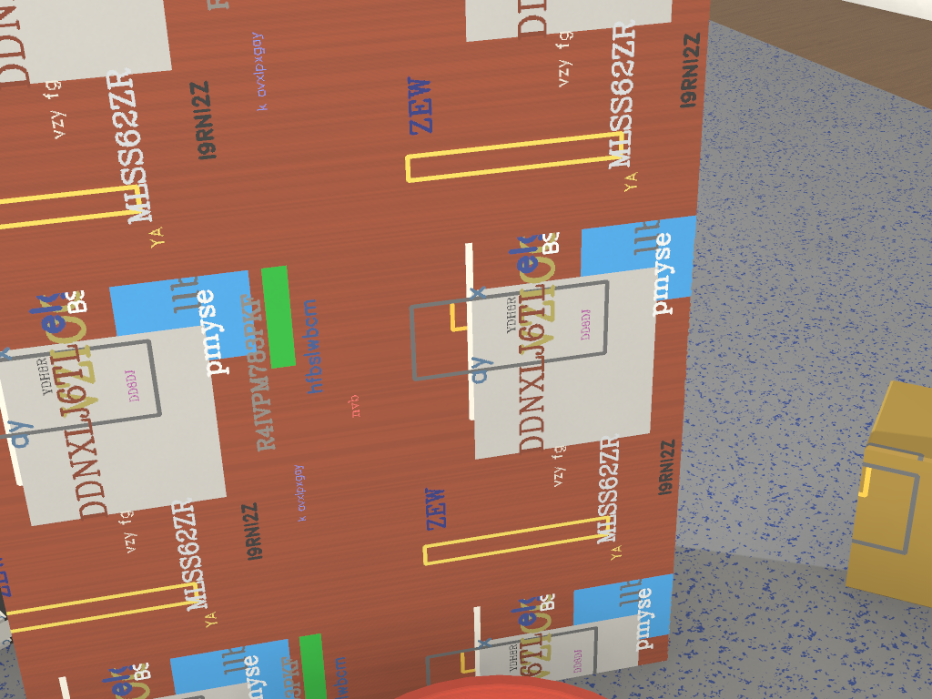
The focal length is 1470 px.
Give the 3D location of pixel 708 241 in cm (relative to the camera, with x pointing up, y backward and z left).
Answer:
(4.4, -59.3, -9.8)

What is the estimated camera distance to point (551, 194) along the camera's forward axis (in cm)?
30.6

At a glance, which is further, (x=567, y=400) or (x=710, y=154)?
(x=710, y=154)

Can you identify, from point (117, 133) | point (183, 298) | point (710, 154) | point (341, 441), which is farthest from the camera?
point (710, 154)

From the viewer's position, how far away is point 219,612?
0.341 meters

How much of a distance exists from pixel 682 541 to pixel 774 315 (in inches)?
5.60

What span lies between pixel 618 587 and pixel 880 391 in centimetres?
16.9

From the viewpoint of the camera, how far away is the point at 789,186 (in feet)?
2.092

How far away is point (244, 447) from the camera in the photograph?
320mm

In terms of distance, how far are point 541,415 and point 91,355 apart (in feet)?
0.330

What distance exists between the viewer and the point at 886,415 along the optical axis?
15.53 inches

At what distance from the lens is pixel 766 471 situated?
1.491 ft

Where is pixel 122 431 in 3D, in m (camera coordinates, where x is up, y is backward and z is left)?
(-0.017, -0.311, 0.073)

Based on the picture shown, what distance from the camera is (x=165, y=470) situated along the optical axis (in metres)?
0.318

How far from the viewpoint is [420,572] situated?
0.348 m

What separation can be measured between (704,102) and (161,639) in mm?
469

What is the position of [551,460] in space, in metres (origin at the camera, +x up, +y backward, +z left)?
(-0.026, -0.341, -0.020)

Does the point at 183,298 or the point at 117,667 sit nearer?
the point at 183,298

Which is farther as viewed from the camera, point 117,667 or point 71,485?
point 117,667

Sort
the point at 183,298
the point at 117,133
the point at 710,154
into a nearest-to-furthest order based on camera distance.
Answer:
the point at 117,133 → the point at 183,298 → the point at 710,154

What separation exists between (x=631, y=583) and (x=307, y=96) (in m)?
0.153

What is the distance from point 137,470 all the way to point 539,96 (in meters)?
0.117

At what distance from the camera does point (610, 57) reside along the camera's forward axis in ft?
0.965
